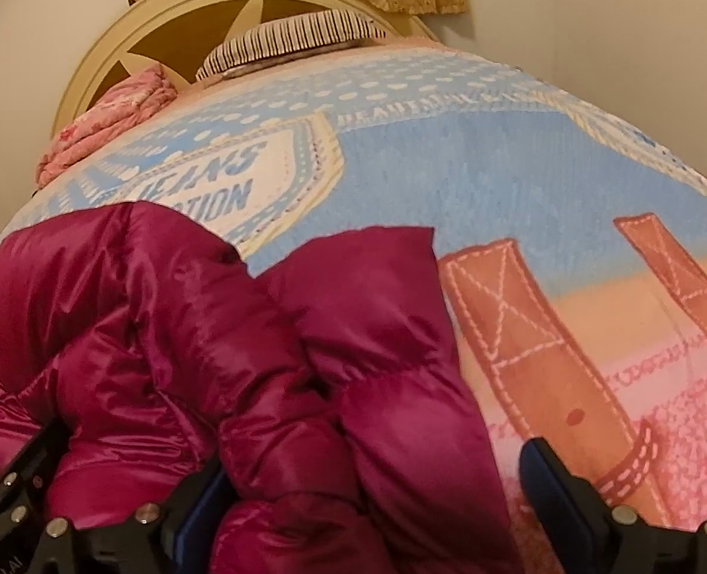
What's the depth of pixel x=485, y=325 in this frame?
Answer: About 5.9 inches.
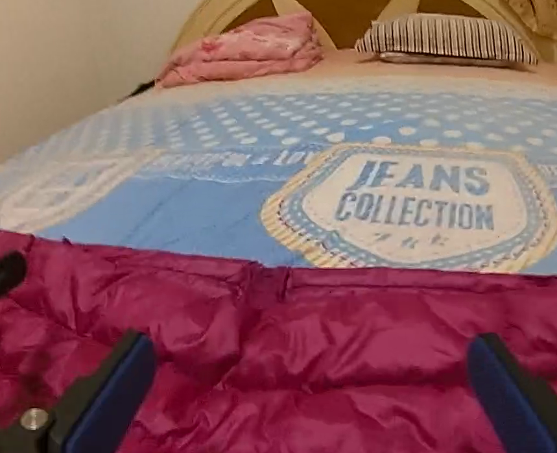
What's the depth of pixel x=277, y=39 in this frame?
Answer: About 51.7 inches.
